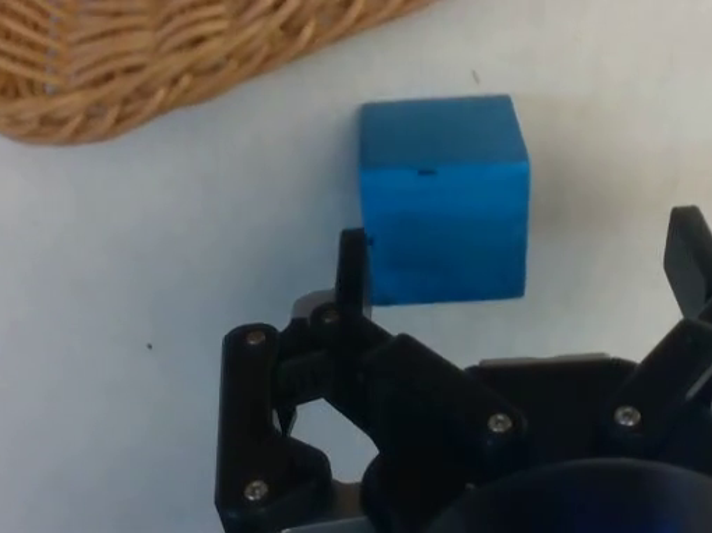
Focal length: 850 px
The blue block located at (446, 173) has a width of 49 mm.
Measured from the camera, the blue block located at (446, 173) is 244 mm away.
